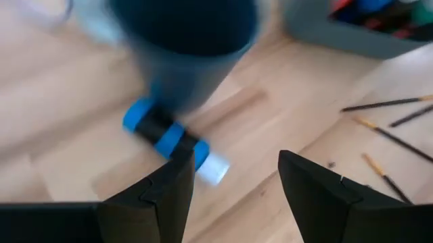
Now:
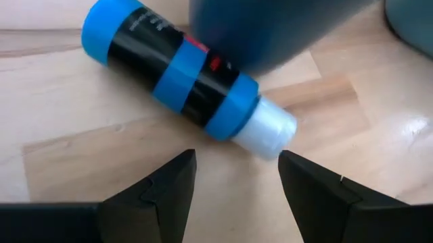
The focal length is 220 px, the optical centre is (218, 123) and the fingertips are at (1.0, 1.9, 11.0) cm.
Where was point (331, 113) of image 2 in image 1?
[251, 110]
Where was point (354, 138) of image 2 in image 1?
[268, 122]
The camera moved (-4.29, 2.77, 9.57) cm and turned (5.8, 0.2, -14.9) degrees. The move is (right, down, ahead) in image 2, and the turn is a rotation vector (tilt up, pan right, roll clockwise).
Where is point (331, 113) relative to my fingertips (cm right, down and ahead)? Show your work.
Same point in image 1: (251, 110)
Lens distortion: small
With the camera's turn undone = (251, 110) rotated by (-5.8, -0.2, 14.9) degrees = (250, 141)
Shift in x = 250 - 331 = -81 px
Pixels from centre = 250 - 218 = 32 px
Depth = (focal length * move right - pixels from centre * move ahead) / shift = (220 * (-4.29) - 32 * 9.57) / (-81) = (-943.8 - 306.24) / (-81) = -1250.04 / (-81) = 15.4 cm
Right of the camera = (x - centre x) * depth / focal length = (331 - 218) * 15.4 / 220 = 7.9 cm
Down from the camera = (y - centre y) * depth / focal length = (113 - 123) * 15.4 / 220 = -0.7 cm
From the fingertips = (right, down, depth) - fingertips = (7.9, -0.7, 15.4) - (1.0, 1.9, 11.0) = (6.9, -2.6, 4.4) cm
Between the fingers? no
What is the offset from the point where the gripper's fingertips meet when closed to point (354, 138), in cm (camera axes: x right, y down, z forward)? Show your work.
Same point in image 1: (268, 122)
Lens distortion: small
With the camera's turn undone = (268, 122) rotated by (-5.8, -0.2, 14.9) degrees = (263, 157)
Shift in x = 263 - 354 = -91 px
Pixels from centre = 263 - 218 = 45 px
Depth = (focal length * move right - pixels from centre * move ahead) / shift = (220 * (-4.29) - 45 * 9.57) / (-91) = (-943.8 - 430.65) / (-91) = -1374.45 / (-91) = 15.1 cm
Right of the camera = (x - centre x) * depth / focal length = (354 - 218) * 15.1 / 220 = 9.3 cm
Down from the camera = (y - centre y) * depth / focal length = (138 - 123) * 15.1 / 220 = 1.0 cm
From the fingertips = (right, down, depth) - fingertips = (9.3, 1.0, 15.1) - (1.0, 1.9, 11.0) = (8.3, -0.9, 4.1) cm
Between the fingers? no
